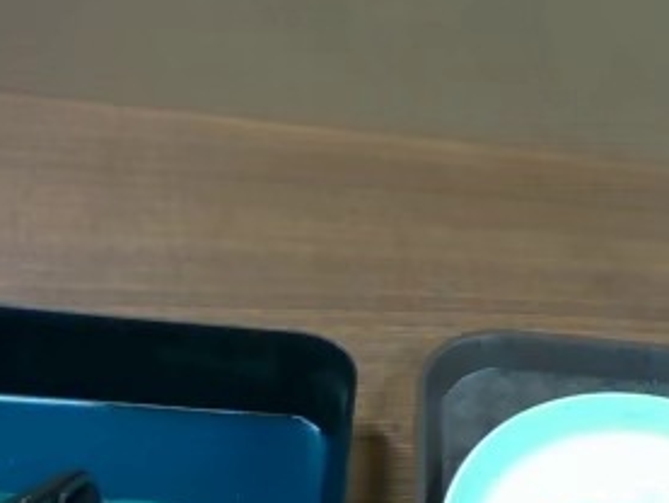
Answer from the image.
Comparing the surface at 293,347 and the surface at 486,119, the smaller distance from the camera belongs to the surface at 293,347.
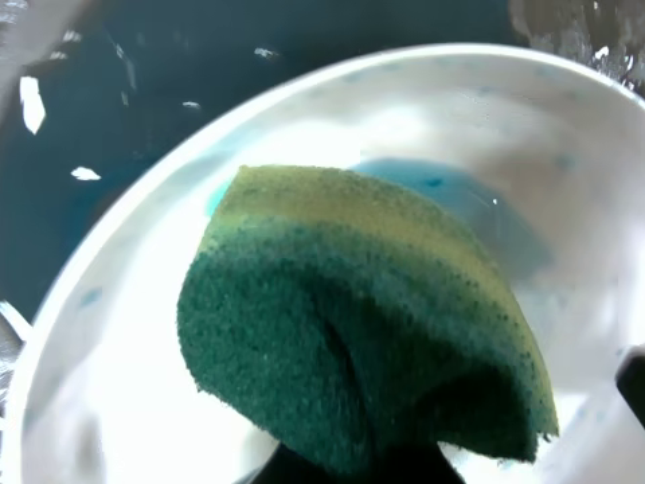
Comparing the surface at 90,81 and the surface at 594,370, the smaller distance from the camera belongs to the surface at 90,81.
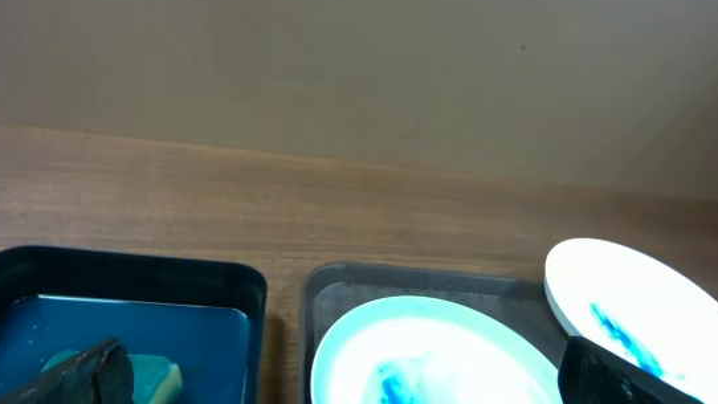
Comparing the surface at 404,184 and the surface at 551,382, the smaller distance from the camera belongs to the surface at 551,382.
